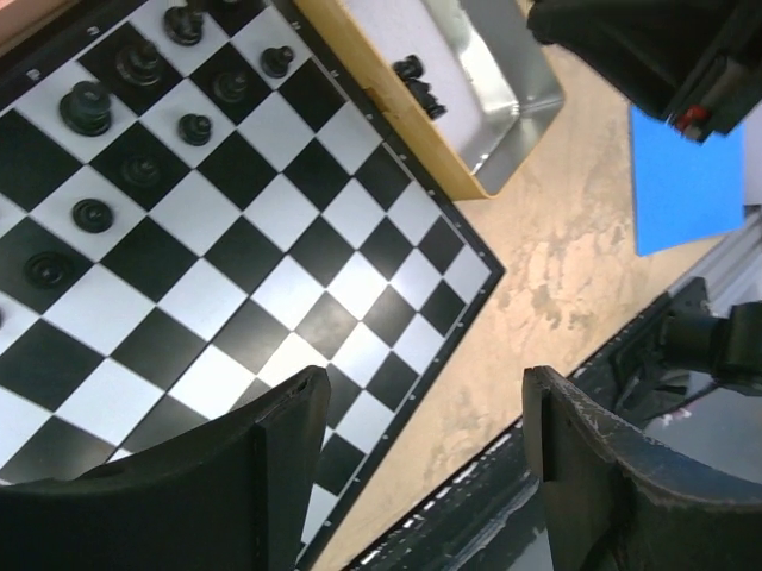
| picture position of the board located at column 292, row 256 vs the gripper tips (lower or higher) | higher |
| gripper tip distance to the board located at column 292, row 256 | 17.4 cm |
